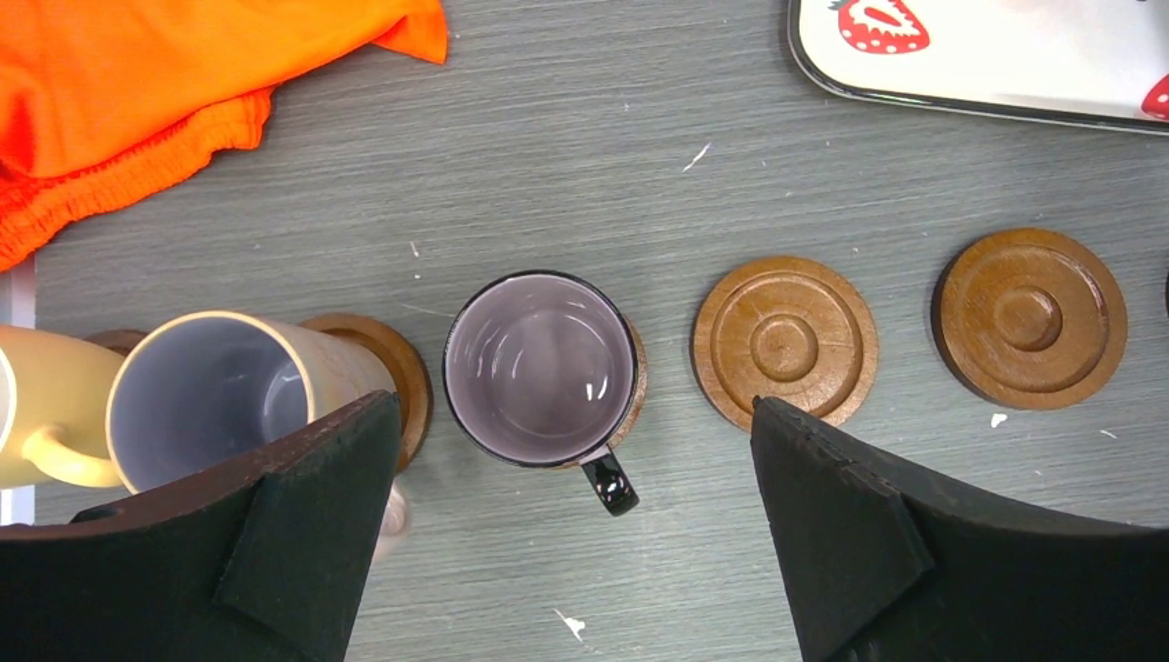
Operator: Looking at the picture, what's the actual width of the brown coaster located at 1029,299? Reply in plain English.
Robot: The real-world width of the brown coaster located at 1029,299 is close to 11.2 cm.
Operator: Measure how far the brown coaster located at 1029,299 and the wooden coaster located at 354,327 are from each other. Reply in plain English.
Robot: The brown coaster located at 1029,299 and the wooden coaster located at 354,327 are 40.6 cm apart.
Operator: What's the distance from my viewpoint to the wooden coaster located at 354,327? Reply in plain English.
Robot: The scene depth at the wooden coaster located at 354,327 is 35.7 cm.
